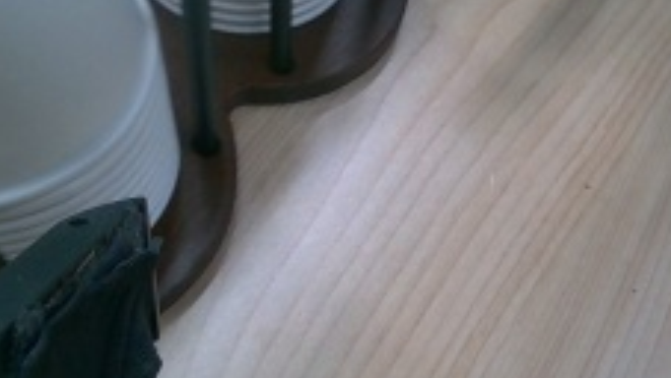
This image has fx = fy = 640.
Input: Taking depth into account, what's the distance between the spot at pixel x=205, y=255 and the spot at pixel x=104, y=101?
Output: I get 6.2 centimeters.
Input: How much more distant from the viewpoint is the spot at pixel x=282, y=225 than the spot at pixel x=90, y=95?
Output: Estimated 7.0 centimeters.
Input: Where along the depth axis is the spot at pixel x=184, y=246, counting from the camera?
Output: About 17.8 centimeters from the camera.
Input: Report the point-to-point distance between the spot at pixel x=184, y=246 and the spot at pixel x=465, y=364.
Output: Roughly 8.6 centimeters.
